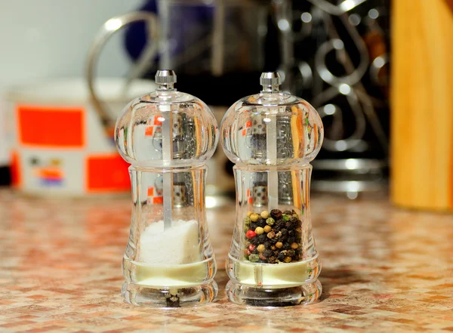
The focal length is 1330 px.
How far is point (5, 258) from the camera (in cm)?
91.4
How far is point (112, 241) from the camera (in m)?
0.984
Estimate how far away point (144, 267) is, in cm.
75.4
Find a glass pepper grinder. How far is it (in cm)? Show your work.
Pixel: (167, 197)
Endpoints: (164, 70), (169, 306)
Span in pixels = √((169 − 164)² + (306 − 70)²) = 236 px
Real span ≈ 13.4 cm
Distance = focal length × real span ÷ span in pixels = 1330 × 13.4 ÷ 236 = 75.5 cm
